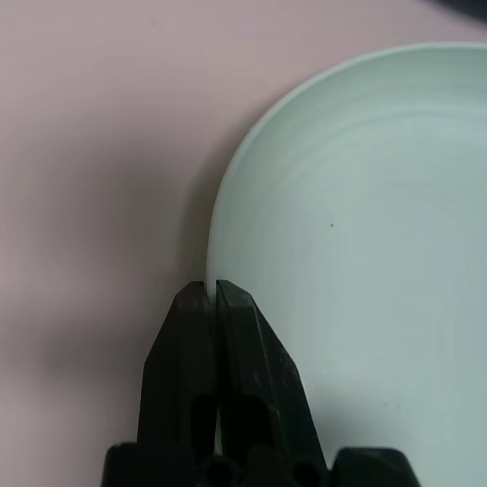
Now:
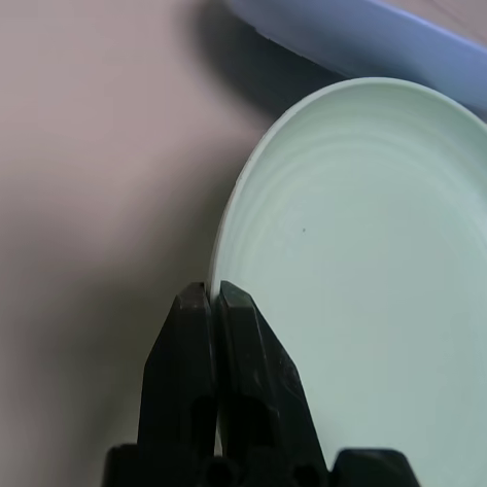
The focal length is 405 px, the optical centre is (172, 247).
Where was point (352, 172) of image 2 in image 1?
out of view
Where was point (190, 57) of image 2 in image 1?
out of view
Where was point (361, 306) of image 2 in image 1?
out of view
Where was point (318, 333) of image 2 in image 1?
out of view
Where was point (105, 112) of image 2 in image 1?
out of view
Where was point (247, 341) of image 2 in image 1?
on the gripper
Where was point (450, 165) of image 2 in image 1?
out of view
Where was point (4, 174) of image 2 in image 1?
out of view
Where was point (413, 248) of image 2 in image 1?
out of view
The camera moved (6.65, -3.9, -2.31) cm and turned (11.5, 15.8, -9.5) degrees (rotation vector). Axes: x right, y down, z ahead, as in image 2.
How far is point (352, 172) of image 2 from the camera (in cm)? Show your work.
Same point in image 1: out of view, so can't triangulate
Depth ≈ 16.4 cm
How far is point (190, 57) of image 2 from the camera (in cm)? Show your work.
Same point in image 1: out of view, so can't triangulate
Depth ≈ 26.2 cm
